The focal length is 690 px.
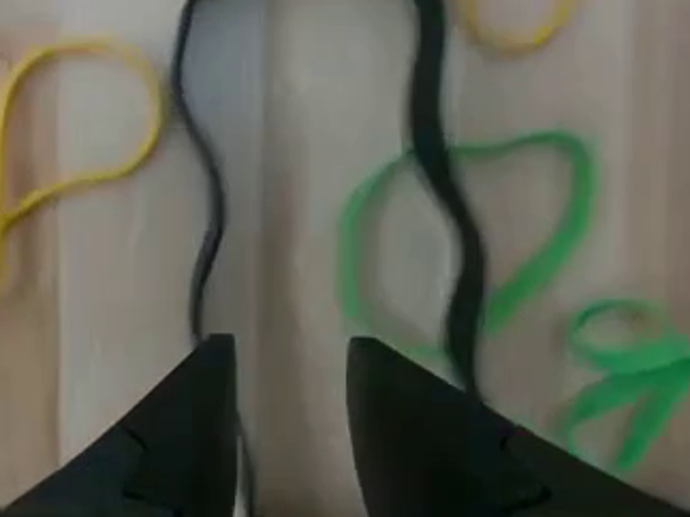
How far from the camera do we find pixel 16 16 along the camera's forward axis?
13.2cm

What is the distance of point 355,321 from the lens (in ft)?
0.529

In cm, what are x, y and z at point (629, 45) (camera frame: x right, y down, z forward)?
(6.6, -5.1, 17.6)

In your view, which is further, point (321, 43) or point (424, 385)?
point (321, 43)

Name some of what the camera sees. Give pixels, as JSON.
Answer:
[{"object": "long black band", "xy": [473, 257]}]

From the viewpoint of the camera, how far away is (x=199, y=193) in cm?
14.7

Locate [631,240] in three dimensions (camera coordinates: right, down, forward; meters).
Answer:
(0.068, -0.005, 0.181)

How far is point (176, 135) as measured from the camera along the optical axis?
0.474ft

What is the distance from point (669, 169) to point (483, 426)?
128mm

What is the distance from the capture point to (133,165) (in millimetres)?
141

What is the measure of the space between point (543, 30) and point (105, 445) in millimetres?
142

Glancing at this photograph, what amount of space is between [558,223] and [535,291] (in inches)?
0.68

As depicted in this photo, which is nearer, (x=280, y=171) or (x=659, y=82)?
(x=280, y=171)

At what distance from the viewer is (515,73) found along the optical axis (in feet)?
0.550

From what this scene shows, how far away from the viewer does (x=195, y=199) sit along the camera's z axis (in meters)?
0.147

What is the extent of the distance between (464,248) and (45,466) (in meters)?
0.106

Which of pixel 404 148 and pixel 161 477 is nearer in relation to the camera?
pixel 161 477

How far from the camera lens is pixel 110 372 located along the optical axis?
14.5 centimetres
